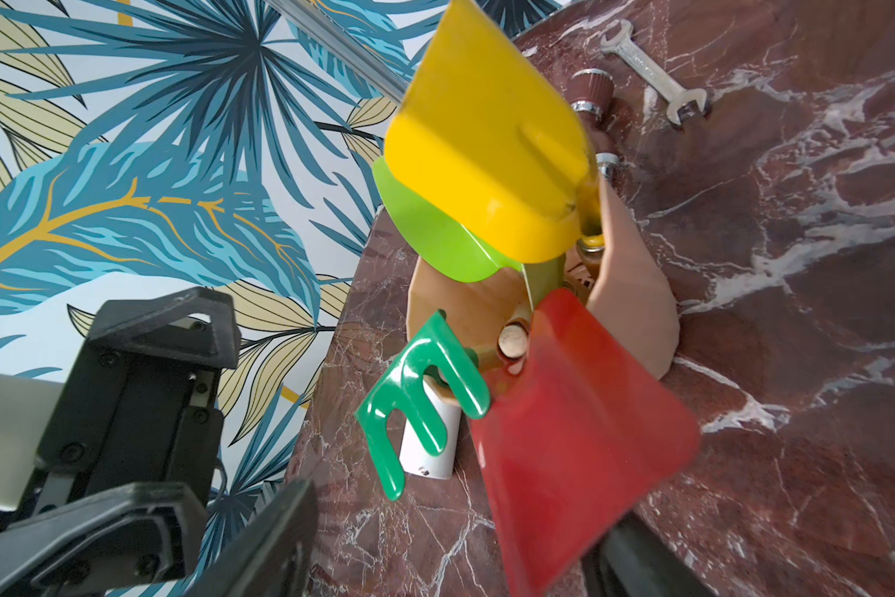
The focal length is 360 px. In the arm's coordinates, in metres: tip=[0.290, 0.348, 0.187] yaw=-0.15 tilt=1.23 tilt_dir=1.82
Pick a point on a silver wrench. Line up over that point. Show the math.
Silver wrench: at (653, 76)
Spot straight below the gripper: (689, 524)
Error right in the picture ≈ 0.077 m, ignoring height (the point only appears left of the landing spot because of the viewpoint)
Error up in the picture ≈ 0.288 m
Picture right, in the arm's axes = (cos(yaw), sin(yaw)) = (cos(-0.15), sin(-0.15)) = (0.989, -0.149)
Picture up, in the arm's axes = (-sin(yaw), cos(yaw)) = (0.149, 0.989)
Move = error right · picture right + error up · picture up = 0.077 · (0.989, -0.149) + 0.288 · (0.149, 0.989) = (0.119, 0.273) m
Goal = tip + move = (0.290, 0.348) + (0.119, 0.273) = (0.409, 0.621) m
Length of the move = √(0.119² + 0.273²) = 0.298 m
Lined up already (within 0.02 m)? 0.298 ≥ 0.02, so no
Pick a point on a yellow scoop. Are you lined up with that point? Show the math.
Yellow scoop: at (486, 138)
Spot straight below the gripper: (689, 524)
Error right in the picture ≈ 0.033 m, ignoring height (the point only appears left of the landing spot because of the viewpoint)
Error up in the picture ≈ 0.093 m
Picture right, in the arm's axes = (cos(yaw), sin(yaw)) = (cos(-0.15), sin(-0.15)) = (0.989, -0.149)
Picture up, in the arm's axes = (-sin(yaw), cos(yaw)) = (0.149, 0.989)
Move = error right · picture right + error up · picture up = 0.033 · (0.989, -0.149) + 0.093 · (0.149, 0.989) = (0.046, 0.087) m
Goal = tip + move = (0.290, 0.348) + (0.046, 0.087) = (0.336, 0.435) m
Length of the move = √(0.046² + 0.087²) = 0.098 m
Lined up (within 0.02 m)? 0.098 ≥ 0.02, so no
